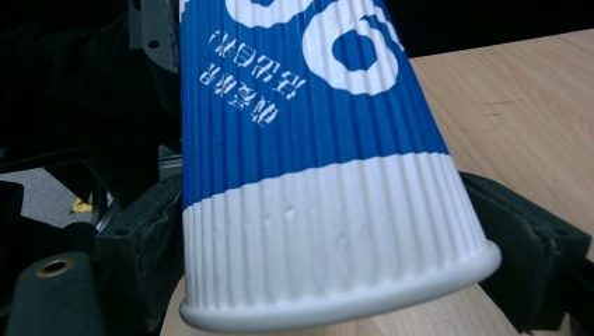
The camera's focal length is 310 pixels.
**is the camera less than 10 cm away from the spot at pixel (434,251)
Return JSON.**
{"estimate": true}

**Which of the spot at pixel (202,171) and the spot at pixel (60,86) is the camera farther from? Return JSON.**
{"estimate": "spot at pixel (60,86)"}

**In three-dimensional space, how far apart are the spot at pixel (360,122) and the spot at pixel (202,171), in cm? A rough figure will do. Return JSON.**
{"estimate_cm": 3}

